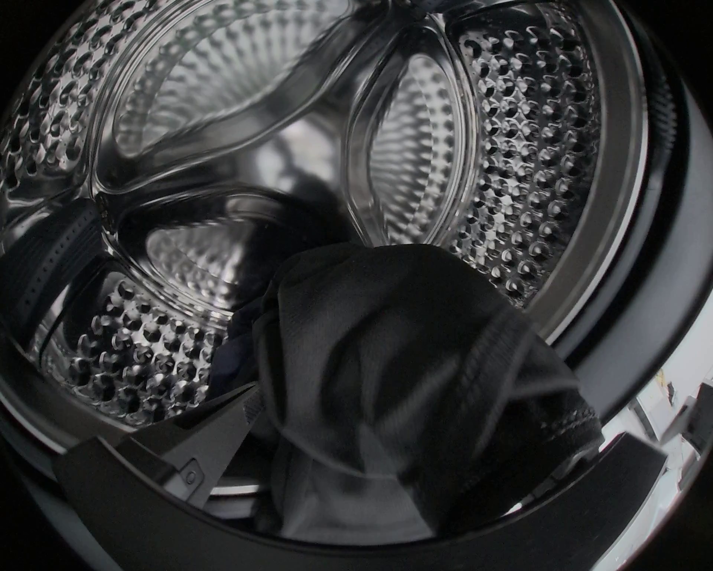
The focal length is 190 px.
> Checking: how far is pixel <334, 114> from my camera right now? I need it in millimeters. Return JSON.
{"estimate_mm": 132}
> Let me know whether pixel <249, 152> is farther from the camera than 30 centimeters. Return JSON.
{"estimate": false}
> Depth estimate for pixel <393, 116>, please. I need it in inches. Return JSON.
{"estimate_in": 6.1}
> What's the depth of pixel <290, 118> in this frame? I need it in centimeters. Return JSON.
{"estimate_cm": 12.6}
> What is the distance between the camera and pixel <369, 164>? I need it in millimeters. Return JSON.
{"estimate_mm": 178}
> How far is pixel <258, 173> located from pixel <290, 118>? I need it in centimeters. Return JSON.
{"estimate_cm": 5.8}
